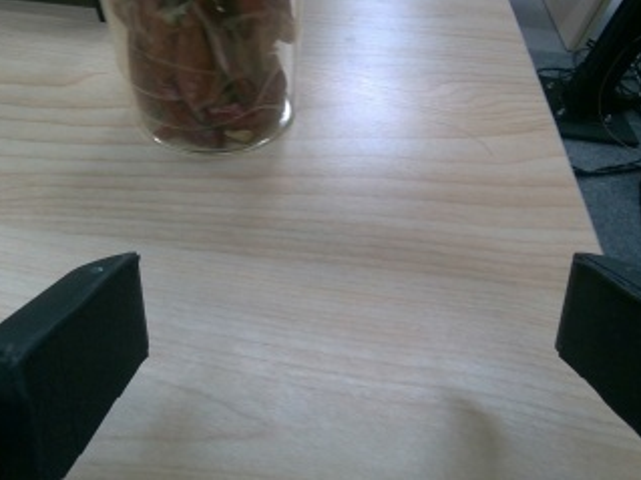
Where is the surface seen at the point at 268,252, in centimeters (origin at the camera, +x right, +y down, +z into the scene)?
(-1.6, 0.4, 13.6)

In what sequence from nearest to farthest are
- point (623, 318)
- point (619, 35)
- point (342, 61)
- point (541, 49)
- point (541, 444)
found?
point (623, 318) < point (541, 444) < point (342, 61) < point (619, 35) < point (541, 49)

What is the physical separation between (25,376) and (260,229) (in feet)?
0.298

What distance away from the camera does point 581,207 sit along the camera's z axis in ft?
0.523

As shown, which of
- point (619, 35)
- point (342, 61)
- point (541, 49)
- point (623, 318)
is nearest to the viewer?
point (623, 318)

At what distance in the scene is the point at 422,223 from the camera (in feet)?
0.487

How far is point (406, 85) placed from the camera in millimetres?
199

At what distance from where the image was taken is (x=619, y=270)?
79 millimetres

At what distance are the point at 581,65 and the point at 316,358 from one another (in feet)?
4.767

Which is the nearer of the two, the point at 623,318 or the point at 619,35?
the point at 623,318

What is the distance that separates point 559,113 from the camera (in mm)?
1295

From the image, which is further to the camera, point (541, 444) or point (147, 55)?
point (147, 55)

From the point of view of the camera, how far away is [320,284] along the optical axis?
0.131 m

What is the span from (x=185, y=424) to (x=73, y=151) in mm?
109

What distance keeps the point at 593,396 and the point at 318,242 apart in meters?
0.087

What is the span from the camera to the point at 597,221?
3.466 feet

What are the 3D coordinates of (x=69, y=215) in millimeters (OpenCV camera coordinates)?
(-80, -8, 138)

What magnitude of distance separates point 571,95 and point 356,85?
134.9cm

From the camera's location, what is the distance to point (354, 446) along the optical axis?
10.4 cm

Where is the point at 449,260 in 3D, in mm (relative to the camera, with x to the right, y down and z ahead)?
(41, 6, 140)

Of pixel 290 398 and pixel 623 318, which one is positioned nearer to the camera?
pixel 623 318

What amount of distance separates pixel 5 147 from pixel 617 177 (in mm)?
1360

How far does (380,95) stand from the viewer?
192mm
